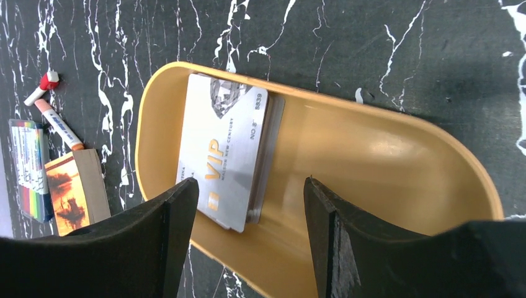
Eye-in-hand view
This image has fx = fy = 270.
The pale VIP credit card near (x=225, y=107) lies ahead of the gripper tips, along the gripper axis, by four centimetres.
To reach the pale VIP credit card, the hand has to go left.
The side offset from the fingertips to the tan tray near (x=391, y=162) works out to seven centimetres to the right.
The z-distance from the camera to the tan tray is thirteen centimetres.
